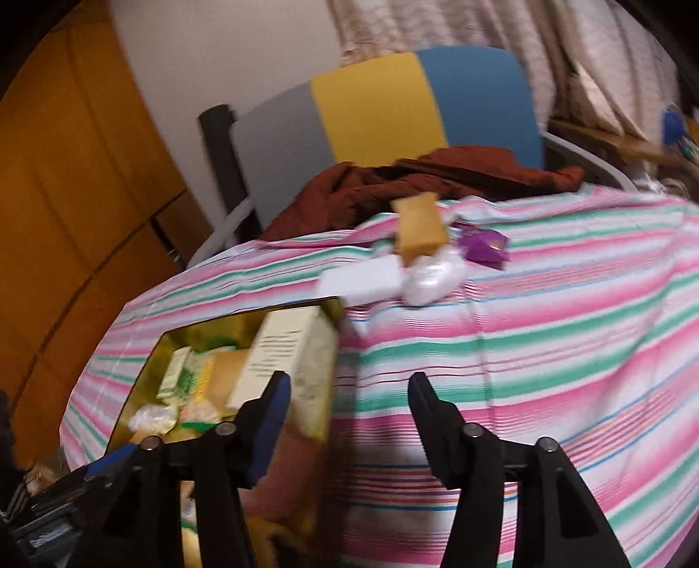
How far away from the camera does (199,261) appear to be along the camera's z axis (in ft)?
2.198

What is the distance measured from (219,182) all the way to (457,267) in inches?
44.84

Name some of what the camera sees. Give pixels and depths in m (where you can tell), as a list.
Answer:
- wooden cabinet (66,175)
- tin (144,363)
- white bag (433,275): 0.229 m
- white box (363,280): 0.275 m
- tan sponge (420,223): 0.276 m
- purple wrapper (485,245): 0.251 m

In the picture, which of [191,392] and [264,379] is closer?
[264,379]

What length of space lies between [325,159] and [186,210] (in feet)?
2.774

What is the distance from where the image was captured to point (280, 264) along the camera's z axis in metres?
0.410

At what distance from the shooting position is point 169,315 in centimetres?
45.3

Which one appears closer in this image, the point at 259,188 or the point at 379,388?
the point at 379,388

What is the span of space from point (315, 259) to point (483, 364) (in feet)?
0.880

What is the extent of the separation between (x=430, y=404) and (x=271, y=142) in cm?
100.0

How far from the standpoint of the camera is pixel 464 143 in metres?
0.693

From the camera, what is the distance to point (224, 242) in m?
0.776

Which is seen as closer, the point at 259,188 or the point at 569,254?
the point at 569,254

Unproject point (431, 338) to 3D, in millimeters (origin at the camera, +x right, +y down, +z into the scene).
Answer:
(70, 27, 218)

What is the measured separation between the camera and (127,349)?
0.439 m

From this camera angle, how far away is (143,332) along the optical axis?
0.455m

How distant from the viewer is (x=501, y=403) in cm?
15.9

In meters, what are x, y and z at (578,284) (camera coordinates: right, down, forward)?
(0.238, -0.022, 0.201)
